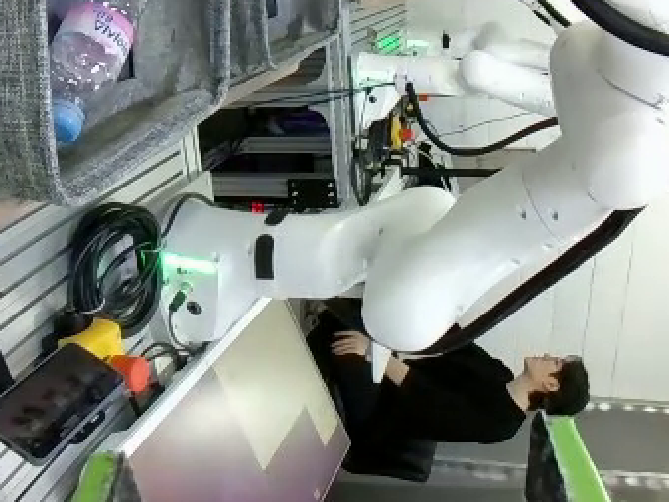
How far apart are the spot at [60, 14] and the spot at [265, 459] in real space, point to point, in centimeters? 78.1 centimeters.
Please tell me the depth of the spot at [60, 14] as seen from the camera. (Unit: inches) 19.3 inches.
